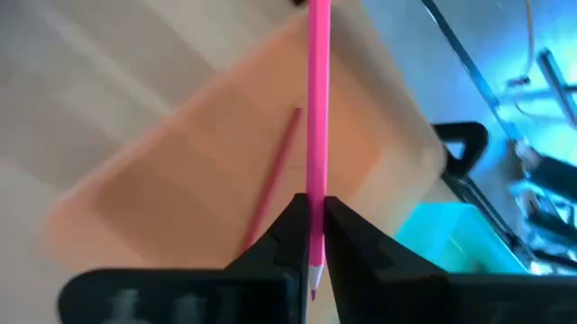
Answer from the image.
How far away from the viewer does point (x=242, y=85) sit? Answer in meters. Roughly is fine. Just the number.
Answer:
0.25
Tell me the distance from the viewpoint to point (x=91, y=18). Answer in meters. Roughly is fine. Just the number.
Answer:
0.20
Where along the depth axis is point (x=189, y=253), counting from the camera? Answer in meters. Roughly is fine. Just the number.
Answer:
0.23
Depth to point (x=219, y=84), please. Answer in meters. Roughly is fine. Just the number.
Answer:
0.24
